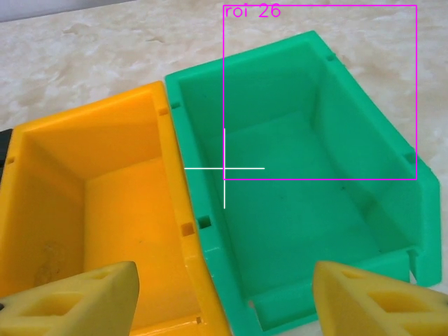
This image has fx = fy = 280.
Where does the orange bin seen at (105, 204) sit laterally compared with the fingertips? The arm's lateral step to align the jaws with the orange bin seen at (105, 204) is 107 millimeters left.
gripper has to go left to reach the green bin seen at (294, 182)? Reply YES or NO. NO
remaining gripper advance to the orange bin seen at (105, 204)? The forward offset of the orange bin seen at (105, 204) from the gripper's fingertips along the gripper's pointing direction is 142 millimeters.
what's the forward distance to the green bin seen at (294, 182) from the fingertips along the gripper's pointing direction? Along the gripper's pointing direction, the green bin seen at (294, 182) lies ahead of the fingertips by 133 millimeters.
